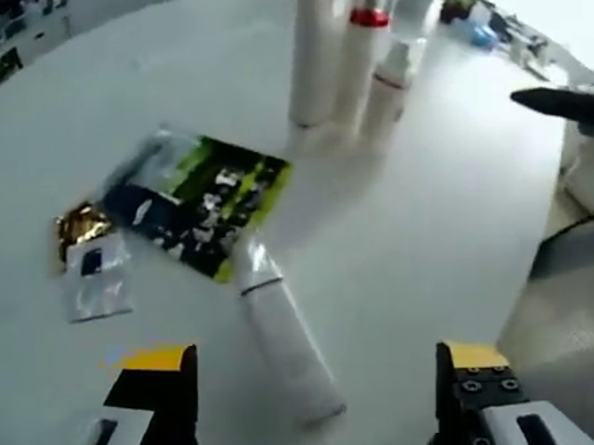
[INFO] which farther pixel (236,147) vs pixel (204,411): pixel (236,147)
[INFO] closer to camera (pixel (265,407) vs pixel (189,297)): pixel (265,407)
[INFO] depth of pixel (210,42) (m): 0.414
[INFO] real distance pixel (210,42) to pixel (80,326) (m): 0.465
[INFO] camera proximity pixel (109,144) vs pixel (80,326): pixel (80,326)
